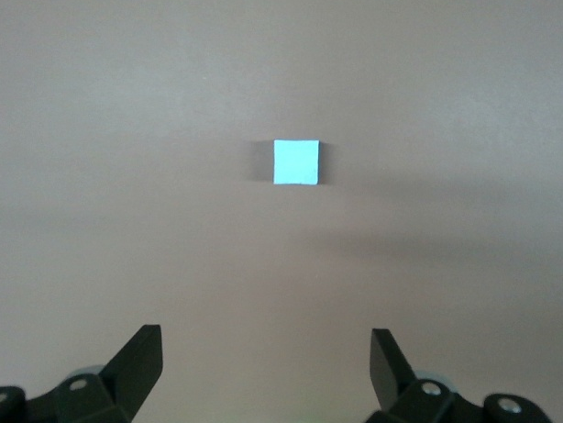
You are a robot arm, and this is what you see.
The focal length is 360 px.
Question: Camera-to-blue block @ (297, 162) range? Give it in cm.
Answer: 47.4 centimeters

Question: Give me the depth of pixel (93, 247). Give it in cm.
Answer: 56.7 centimeters

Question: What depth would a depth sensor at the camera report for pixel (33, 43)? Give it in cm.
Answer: 51.4 centimeters

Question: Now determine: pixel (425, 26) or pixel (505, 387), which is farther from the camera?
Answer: pixel (505, 387)

